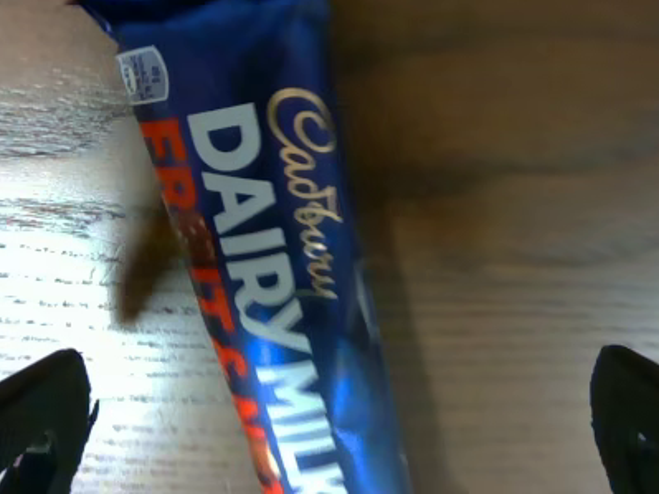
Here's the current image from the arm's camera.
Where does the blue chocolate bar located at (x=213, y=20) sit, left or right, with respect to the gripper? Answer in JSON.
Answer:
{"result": "left"}
